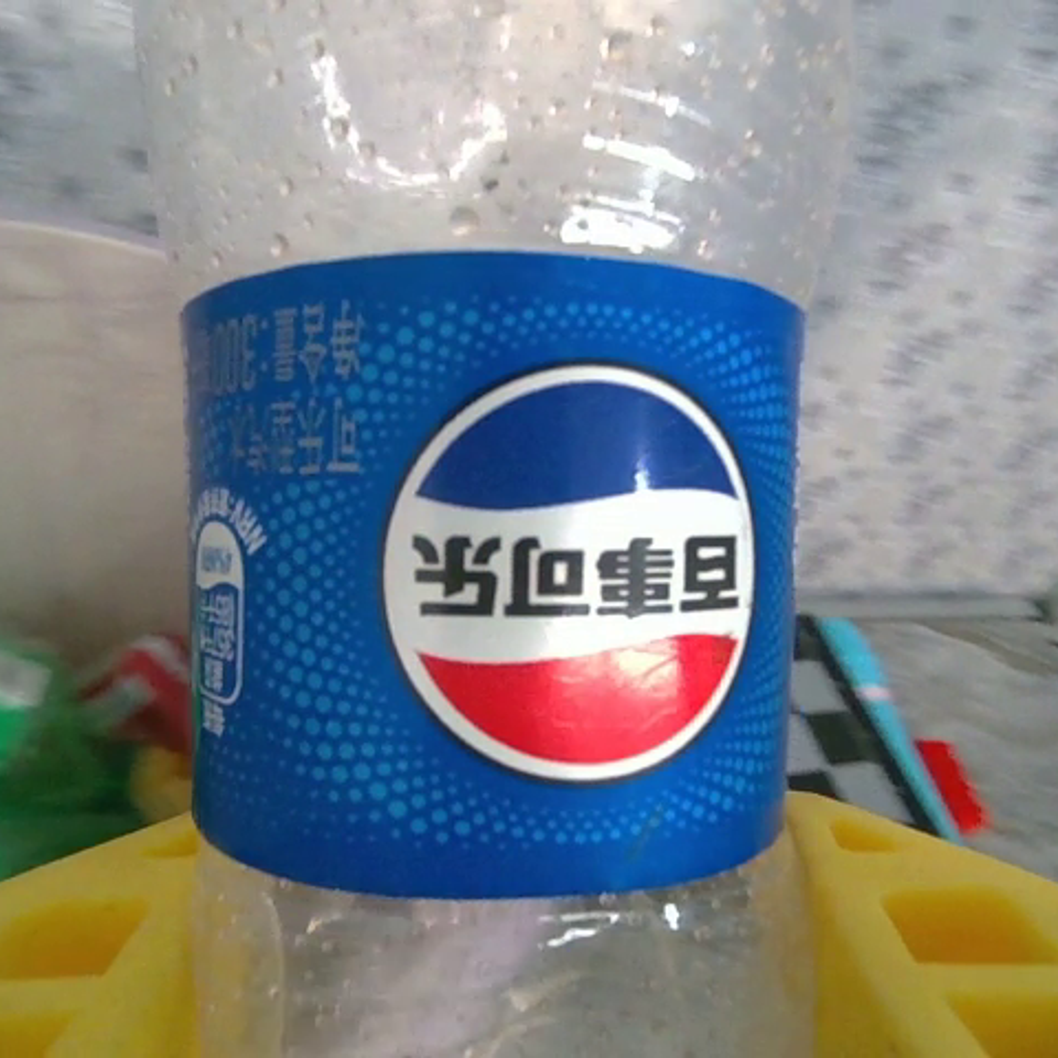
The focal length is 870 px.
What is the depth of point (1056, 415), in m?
0.638
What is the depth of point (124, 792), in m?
0.296
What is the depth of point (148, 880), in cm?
7.3
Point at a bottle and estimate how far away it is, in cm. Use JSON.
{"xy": [494, 243], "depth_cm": 6.1}
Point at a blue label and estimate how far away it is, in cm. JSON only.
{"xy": [490, 549], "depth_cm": 6.0}
